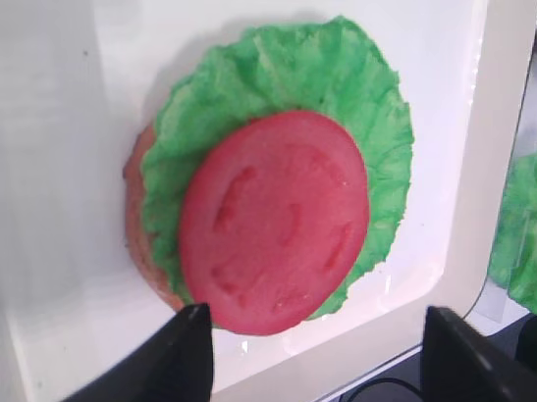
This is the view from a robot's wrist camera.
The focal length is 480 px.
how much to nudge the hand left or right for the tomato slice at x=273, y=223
left by 1.5 cm
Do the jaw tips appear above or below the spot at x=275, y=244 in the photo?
below
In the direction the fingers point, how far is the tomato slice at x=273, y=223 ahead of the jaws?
5.0 cm
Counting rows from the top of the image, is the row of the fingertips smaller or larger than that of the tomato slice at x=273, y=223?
larger
